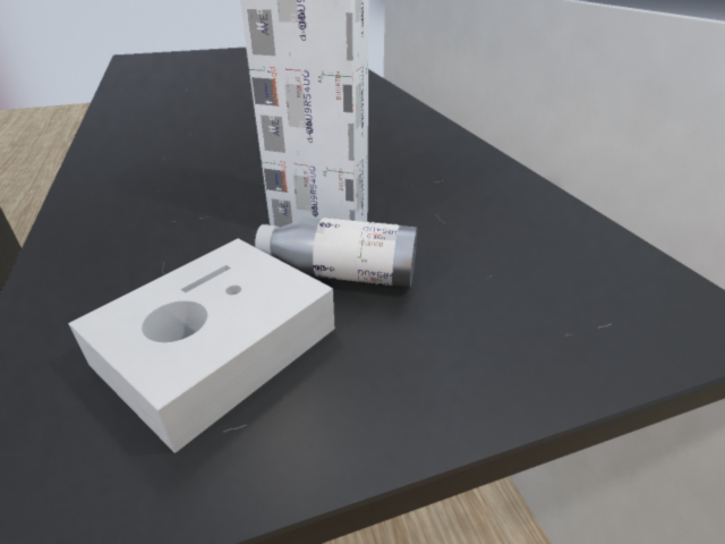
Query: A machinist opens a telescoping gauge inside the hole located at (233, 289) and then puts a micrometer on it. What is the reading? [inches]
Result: 0.5
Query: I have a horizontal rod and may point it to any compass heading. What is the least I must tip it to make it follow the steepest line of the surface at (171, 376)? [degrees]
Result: 0
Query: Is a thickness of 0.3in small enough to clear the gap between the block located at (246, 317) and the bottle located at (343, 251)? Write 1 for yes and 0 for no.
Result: 1
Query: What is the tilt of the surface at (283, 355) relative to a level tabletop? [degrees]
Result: 90
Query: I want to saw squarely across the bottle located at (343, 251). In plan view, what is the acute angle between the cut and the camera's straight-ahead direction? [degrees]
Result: 11
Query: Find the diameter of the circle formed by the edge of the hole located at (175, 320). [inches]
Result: 1.7
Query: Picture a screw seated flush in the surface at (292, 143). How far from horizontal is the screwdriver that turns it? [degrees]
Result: 0
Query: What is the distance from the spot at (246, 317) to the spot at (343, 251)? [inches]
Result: 4.1
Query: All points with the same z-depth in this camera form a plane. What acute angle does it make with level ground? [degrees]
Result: 54
